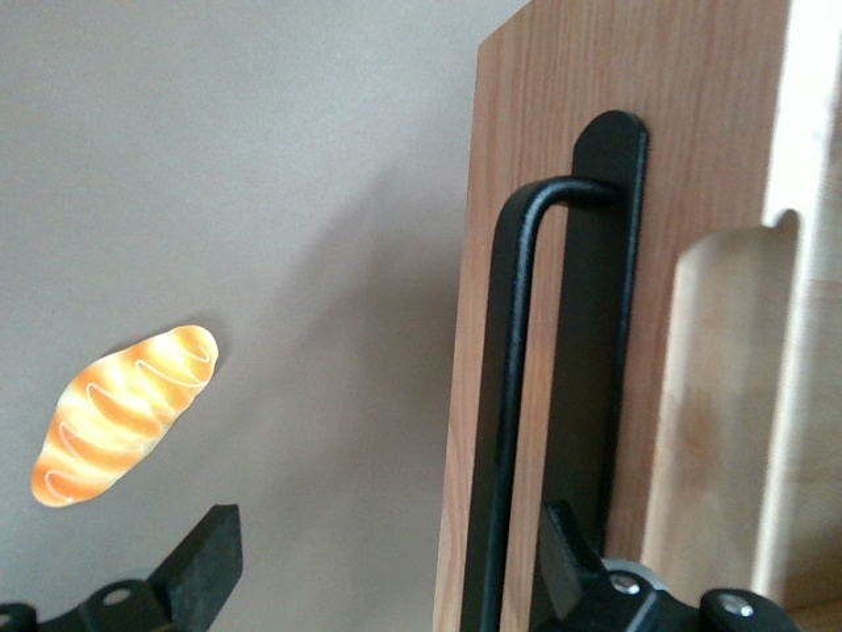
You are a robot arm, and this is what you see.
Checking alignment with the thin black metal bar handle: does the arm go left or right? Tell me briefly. Confirmed: right.
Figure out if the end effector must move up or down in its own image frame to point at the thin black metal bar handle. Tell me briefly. Move the hand up.
